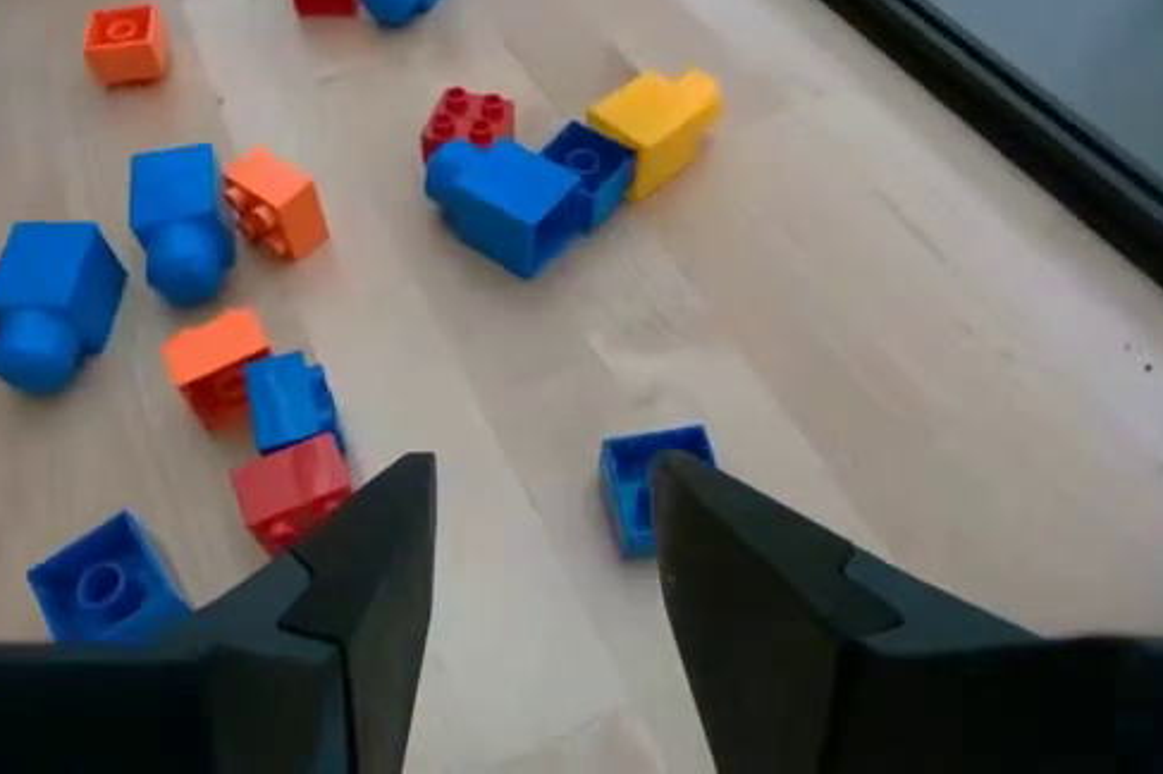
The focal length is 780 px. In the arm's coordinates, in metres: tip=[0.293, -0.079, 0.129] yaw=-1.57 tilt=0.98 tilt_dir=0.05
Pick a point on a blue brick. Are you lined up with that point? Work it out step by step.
Blue brick: at (108, 593)
Going straight down, the gripper lands at: (541, 690)
Offset right in the picture ≈ -0.126 m
Offset up in the picture ≈ 0.024 m
Picture right, in the arm's axes = (cos(yaw), sin(yaw)) = (cos(-1.57), sin(-1.57)) = (0.001, -1.000)
Picture up, in the arm's axes = (-sin(yaw), cos(yaw)) = (1.000, 0.001)
Move = offset right × picture right + offset up × picture up = -0.126 × (0.001, -1.000) + 0.024 × (1.000, 0.001) = (0.024, 0.126) m
New position = tip + move = (0.293, -0.079) + (0.024, 0.126) = (0.317, 0.047) m
Distance to move = √(0.024² + 0.126²) = 0.128 m
Lined up (within 0.02 m)? 0.128 ≥ 0.02, so no
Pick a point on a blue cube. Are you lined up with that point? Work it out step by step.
Blue cube: at (182, 228)
Going straight down, the gripper lands at: (541, 690)
Offset right in the picture ≈ -0.124 m
Offset up in the picture ≈ 0.152 m
Picture right, in the arm's axes = (cos(yaw), sin(yaw)) = (cos(-1.57), sin(-1.57)) = (0.001, -1.000)
Picture up, in the arm's axes = (-sin(yaw), cos(yaw)) = (1.000, 0.001)
Move = offset right × picture right + offset up × picture up = -0.124 × (0.001, -1.000) + 0.152 × (1.000, 0.001) = (0.152, 0.124) m
New position = tip + move = (0.293, -0.079) + (0.152, 0.124) = (0.445, 0.045) m
Distance to move = √(0.152² + 0.124²) = 0.196 m
Lined up (within 0.02 m)? 0.196 ≥ 0.02, so no
